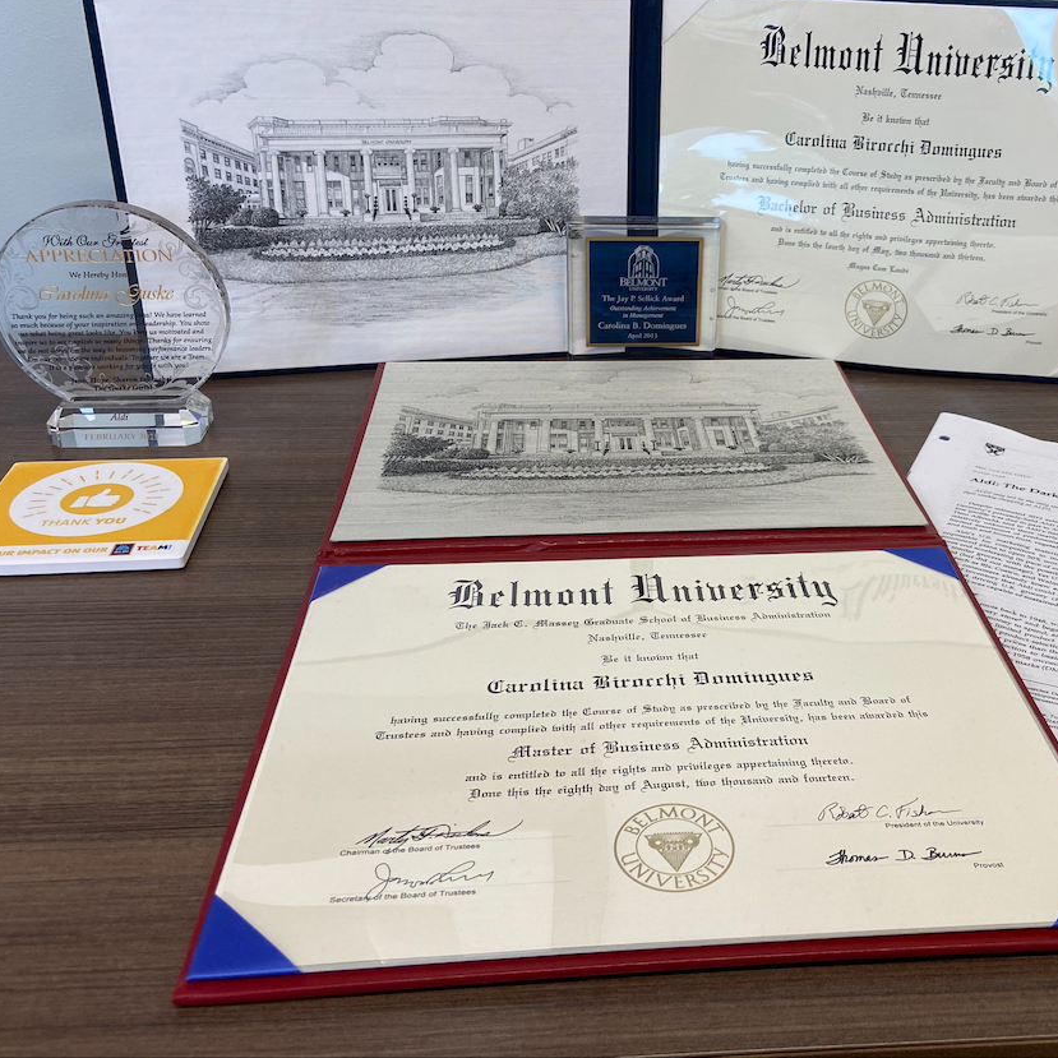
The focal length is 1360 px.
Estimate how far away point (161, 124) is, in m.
0.834
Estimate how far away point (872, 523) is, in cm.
74.3
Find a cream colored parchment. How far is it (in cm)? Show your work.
Position in the image: (648, 761)
Edges: (257, 774), (1054, 754)
Size in pixels = √((1054 - 257)² + (774 - 754)²) = 797 px
Real size ≈ 34.3 cm
Distance = focal length · real size / size in pixels = 1360 · 34.3 / 797 = 58.5 cm
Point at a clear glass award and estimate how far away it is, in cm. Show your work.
Position in the image: (112, 323)
Edges: (45, 212), (188, 444)
Size in pixels = √((188 - 45)² + (444 - 212)²) = 273 px
Real size ≈ 16.4 cm
Distance = focal length · real size / size in pixels = 1360 · 16.4 / 273 = 81.7 cm
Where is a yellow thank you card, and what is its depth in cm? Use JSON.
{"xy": [88, 520], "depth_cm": 73.3}
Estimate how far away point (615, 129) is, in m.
0.902
